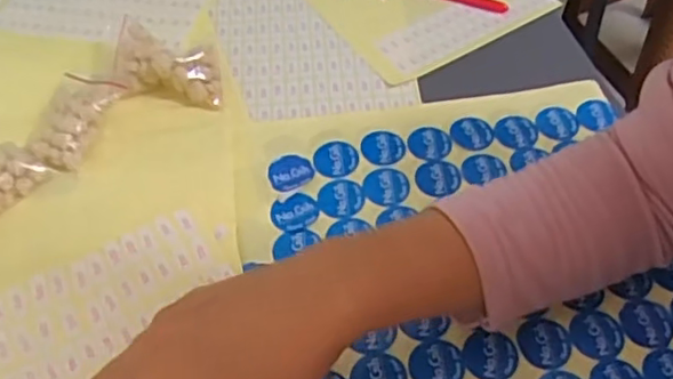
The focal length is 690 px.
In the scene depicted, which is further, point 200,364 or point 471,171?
point 471,171

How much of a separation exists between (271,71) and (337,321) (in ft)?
0.85

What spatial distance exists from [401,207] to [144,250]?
15.1 cm

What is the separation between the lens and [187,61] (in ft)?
1.50

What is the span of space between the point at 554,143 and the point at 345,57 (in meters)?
0.16

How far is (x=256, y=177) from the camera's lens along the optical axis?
1.421 ft

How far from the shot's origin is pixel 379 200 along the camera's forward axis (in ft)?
1.39

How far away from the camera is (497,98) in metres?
0.47

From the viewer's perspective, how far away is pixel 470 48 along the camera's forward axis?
0.50 metres

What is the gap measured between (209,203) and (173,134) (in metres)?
0.06

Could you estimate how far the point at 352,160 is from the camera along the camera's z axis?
440mm

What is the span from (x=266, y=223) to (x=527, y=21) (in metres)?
0.27

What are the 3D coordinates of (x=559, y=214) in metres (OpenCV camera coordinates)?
(0.107, 0.012, 0.323)

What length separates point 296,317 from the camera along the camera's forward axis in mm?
277

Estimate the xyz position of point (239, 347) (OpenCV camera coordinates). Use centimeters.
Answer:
(-3.8, 6.2, 27.7)

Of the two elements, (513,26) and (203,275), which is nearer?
(203,275)

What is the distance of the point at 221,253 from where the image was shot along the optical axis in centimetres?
39.8

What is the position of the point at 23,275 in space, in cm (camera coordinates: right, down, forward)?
(-17.0, 4.7, 39.3)

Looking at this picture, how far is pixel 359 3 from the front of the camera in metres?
0.54

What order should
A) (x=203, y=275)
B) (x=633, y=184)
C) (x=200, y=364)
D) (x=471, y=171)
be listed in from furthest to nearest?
(x=471, y=171), (x=203, y=275), (x=633, y=184), (x=200, y=364)

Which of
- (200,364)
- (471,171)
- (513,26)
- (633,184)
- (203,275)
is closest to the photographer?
(200,364)

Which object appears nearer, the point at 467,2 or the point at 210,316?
the point at 210,316

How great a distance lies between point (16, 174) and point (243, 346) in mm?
224
